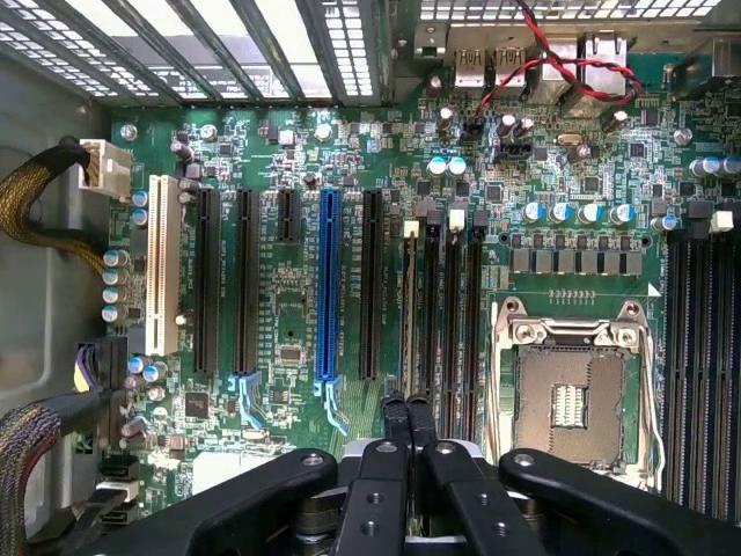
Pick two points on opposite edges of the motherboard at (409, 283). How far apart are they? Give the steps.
Physical span ~ 26.9 cm
Opposite edges: (106, 298), (665, 271)
Span in pixels = sqrt((665 - 106)**2 + (298 - 271)**2) = 560 px
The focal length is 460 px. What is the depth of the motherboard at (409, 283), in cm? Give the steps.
Distance = focal length * physical span / span in pixels = 460 * 26.9 / 560 = 22.1 cm
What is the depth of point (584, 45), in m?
0.188
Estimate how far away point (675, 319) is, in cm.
20.6
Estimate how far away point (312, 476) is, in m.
0.096
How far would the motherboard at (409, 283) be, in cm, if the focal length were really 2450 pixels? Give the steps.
Distance = focal length * physical span / span in pixels = 2450 * 26.9 / 560 = 117.7 cm
